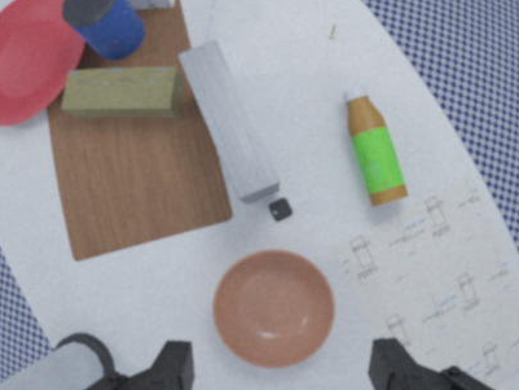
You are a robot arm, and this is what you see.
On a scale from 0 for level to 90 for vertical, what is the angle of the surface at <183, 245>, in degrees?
roughly 0 deg

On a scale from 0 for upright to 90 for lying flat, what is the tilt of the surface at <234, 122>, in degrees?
roughly 90 deg

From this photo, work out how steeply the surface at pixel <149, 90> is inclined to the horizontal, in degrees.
roughly 0 deg

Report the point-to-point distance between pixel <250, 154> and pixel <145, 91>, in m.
roughly 0.17 meters

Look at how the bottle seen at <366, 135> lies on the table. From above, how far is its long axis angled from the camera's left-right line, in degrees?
roughly 74 deg

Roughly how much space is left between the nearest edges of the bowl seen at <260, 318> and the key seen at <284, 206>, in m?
roughly 0.04 meters

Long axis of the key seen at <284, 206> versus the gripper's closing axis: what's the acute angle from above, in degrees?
roughly 26 deg

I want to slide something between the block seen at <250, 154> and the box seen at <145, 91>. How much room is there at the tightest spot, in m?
roughly 0.02 meters

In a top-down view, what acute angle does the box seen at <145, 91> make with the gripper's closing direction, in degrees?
roughly 5 deg

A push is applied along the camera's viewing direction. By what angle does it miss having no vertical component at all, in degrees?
roughly 85 deg

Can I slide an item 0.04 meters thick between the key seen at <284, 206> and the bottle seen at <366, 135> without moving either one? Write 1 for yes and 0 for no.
1

